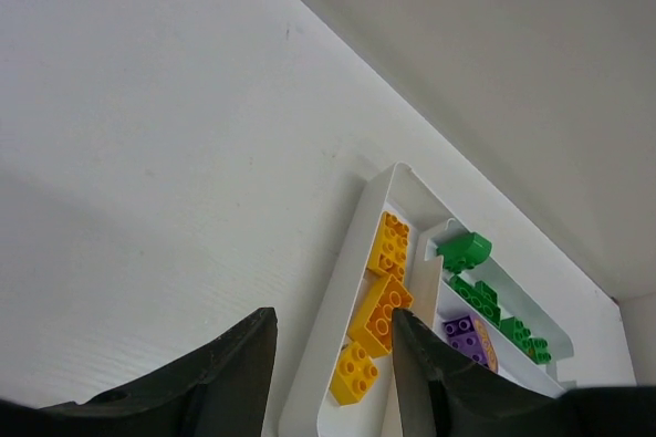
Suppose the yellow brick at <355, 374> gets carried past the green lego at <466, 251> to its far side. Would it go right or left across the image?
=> Right.
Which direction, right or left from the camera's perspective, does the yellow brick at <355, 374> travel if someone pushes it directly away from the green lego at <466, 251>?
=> Left.
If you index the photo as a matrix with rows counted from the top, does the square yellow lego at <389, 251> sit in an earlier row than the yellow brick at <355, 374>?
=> Yes.
